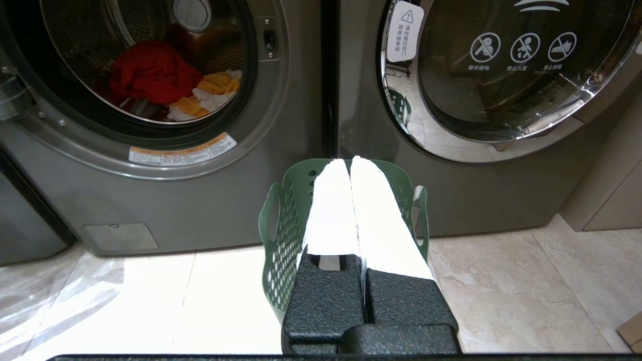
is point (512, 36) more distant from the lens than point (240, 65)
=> no
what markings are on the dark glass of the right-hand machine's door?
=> Three white circular prohibition icons with small text under them, plus some white curved lines above.
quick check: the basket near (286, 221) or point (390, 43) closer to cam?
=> Looks like point (390, 43).
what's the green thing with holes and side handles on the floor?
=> a laundry basket
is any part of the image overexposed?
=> Yes, the white gripper fingers and the floor at lower left are blown out.
